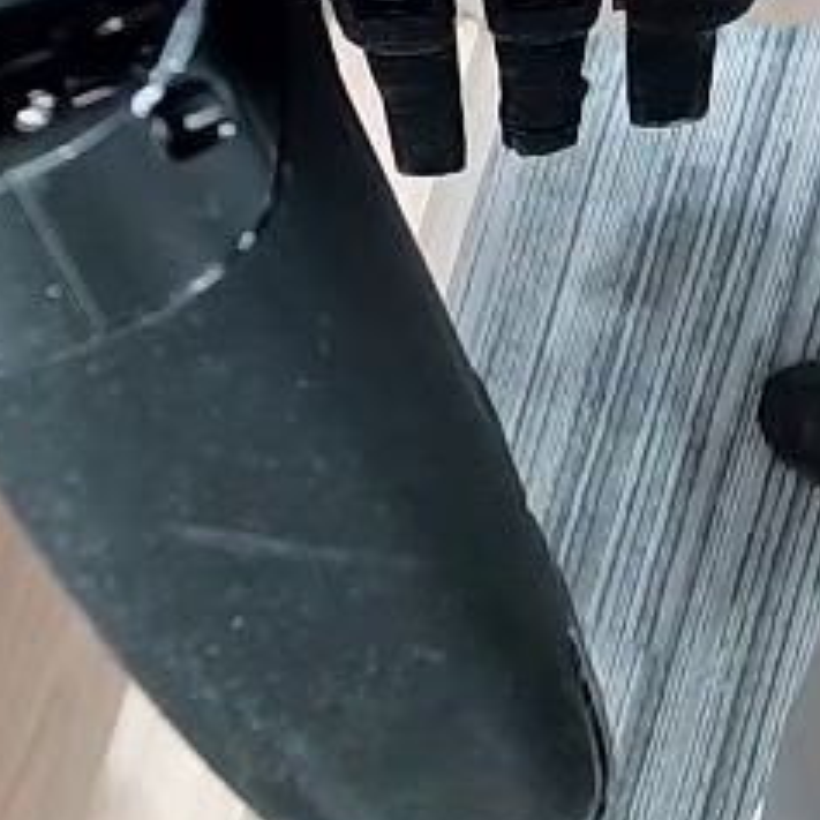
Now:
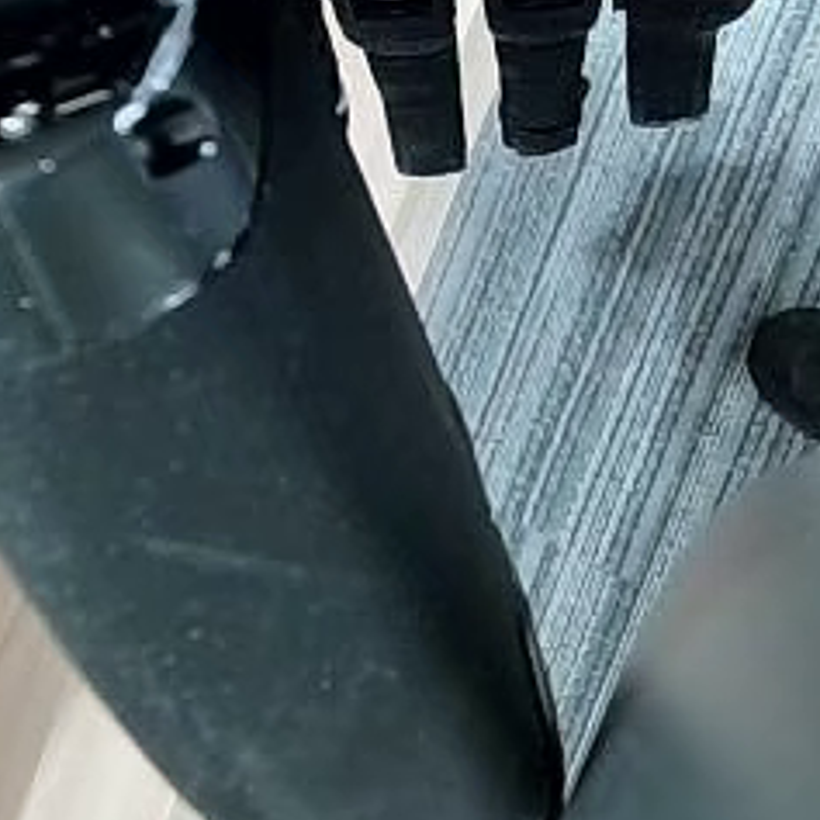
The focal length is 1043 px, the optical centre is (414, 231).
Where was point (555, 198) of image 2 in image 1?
[552, 271]
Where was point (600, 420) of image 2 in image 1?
[616, 490]
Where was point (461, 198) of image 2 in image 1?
[459, 278]
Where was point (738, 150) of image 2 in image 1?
[727, 210]
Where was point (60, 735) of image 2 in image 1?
out of view
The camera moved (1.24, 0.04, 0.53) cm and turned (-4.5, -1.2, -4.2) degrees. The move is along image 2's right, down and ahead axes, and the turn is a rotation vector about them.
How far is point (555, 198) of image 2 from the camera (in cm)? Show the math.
In image 1: (552, 271)
Lens distortion: small
Without the rotation = (552, 271) rotated by (4.5, 1.2, 4.2) degrees = (574, 200)
Shift in x = 574 - 555 = 19 px
Pixels from centre = 574 - 414 = 160 px
Depth = (focal length * move right - pixels from centre * move ahead) / shift = (1043 * 1.24 - 160 * 0.53) / 19 = (1293.32 - 84.8) / 19 = 1208.52 / 19 = 63.6 cm
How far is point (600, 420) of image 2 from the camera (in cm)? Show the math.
In image 1: (616, 490)
Lens distortion: small
Without the rotation = (616, 490) rotated by (4.5, 1.2, 4.2) degrees = (619, 420)
Shift in x = 619 - 600 = 19 px
Pixels from centre = 619 - 414 = 205 px
Depth = (focal length * move right - pixels from centre * move ahead) / shift = (1043 * 1.24 - 205 * 0.53) / 19 = (1293.32 - 108.65) / 19 = 1184.67 / 19 = 62.4 cm
